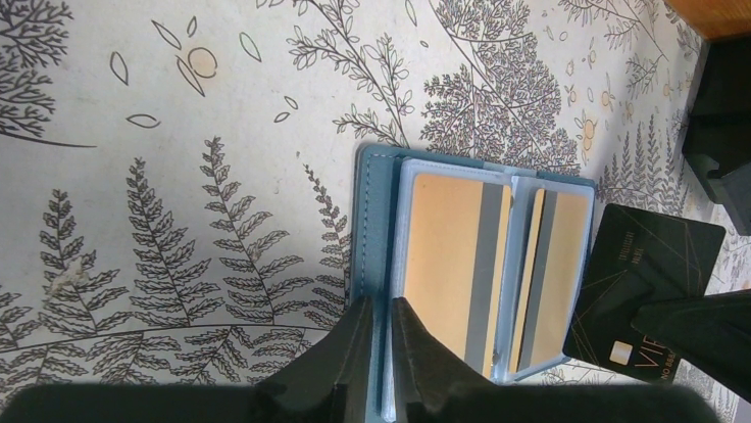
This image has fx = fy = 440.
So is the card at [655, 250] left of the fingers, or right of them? right
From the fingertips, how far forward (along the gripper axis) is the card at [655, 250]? 59 millimeters
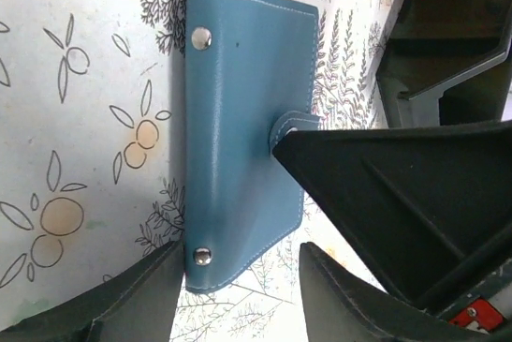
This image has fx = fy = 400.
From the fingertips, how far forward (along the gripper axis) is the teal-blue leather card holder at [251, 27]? 50 millimeters
